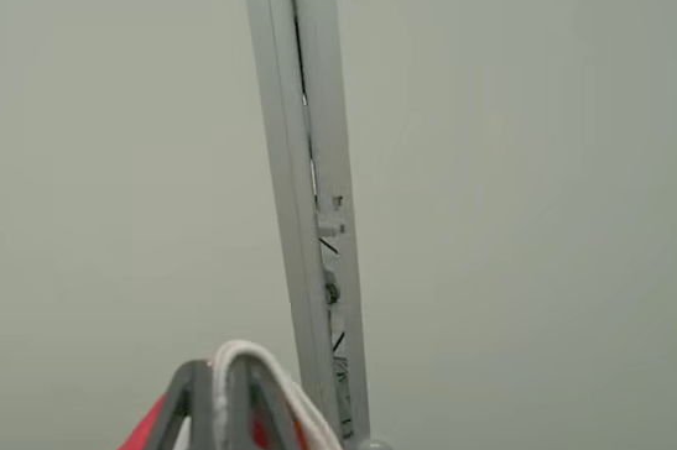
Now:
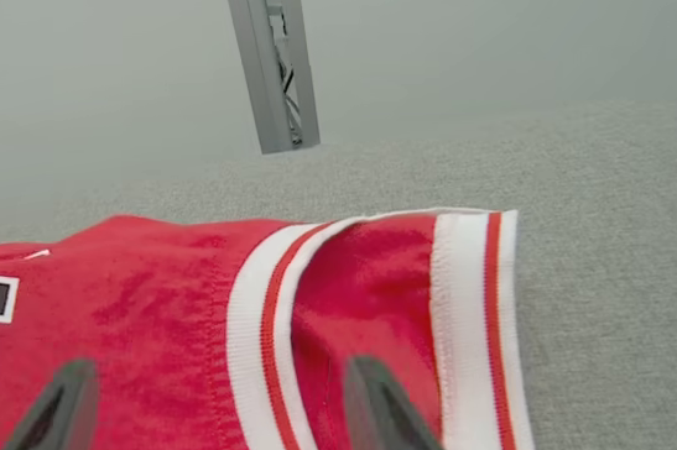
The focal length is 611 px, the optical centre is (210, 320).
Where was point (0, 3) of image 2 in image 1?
[79, 267]
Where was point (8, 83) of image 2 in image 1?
[73, 334]
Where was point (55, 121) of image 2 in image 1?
[113, 373]
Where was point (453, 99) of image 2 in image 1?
[523, 411]
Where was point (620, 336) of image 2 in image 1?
out of view
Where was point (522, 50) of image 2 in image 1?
[599, 376]
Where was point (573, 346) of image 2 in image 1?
out of view
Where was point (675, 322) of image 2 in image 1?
out of view
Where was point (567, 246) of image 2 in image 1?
out of view
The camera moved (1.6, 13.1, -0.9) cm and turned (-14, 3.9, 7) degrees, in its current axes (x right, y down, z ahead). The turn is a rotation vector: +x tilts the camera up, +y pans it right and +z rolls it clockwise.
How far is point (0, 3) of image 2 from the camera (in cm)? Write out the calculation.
Match in image 1: (79, 267)
Lens distortion: small
With the camera's turn undone = (79, 267) rotated by (14, -3.9, -7) degrees = (11, 129)
Parallax in y = 129 − 3 = 126 px
Pixels from centre = 129 − 320 = -191 px
Depth = (focal length × move down − pixels from centre × move ahead) ÷ parallax = (611 × 13.1 − (-191) × (-0.9)) ÷ 126 = (8004.1 − 171.9) ÷ 126 = 7832.2 ÷ 126 = 62.2 cm
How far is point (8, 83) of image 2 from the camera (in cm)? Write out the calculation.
Match in image 1: (73, 334)
Lens distortion: small
With the camera's turn undone = (73, 334) rotated by (14, -3.9, -7) degrees = (19, 202)
Parallax in y = 202 − 83 = 119 px
Pixels from centre = 202 − 320 = -118 px
Depth = (focal length × move down − pixels from centre × move ahead) ÷ parallax = (611 × 13.1 − (-118) × (-0.9)) ÷ 119 = (8004.1 − 106.2) ÷ 119 = 7897.9 ÷ 119 = 66.4 cm
